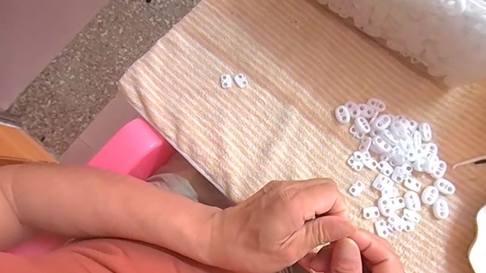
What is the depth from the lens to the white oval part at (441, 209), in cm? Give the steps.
Edges: (440, 197), (440, 219)
Real span across the view ≈ 2.6 cm
Apparent span = 219 − 197 = 22 px
Focal length ≈ 280 px
Distance from the camera = focal length × real span ÷ apparent span = 280 × 2.6 ÷ 22 = 33.1 cm
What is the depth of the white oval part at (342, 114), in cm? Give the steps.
Edges: (342, 105), (342, 123)
Real span across the view ≈ 2.3 cm
Apparent span = 123 − 105 = 18 px
Distance from the camera = focal length × real span ÷ apparent span = 280 × 2.3 ÷ 18 = 35.8 cm
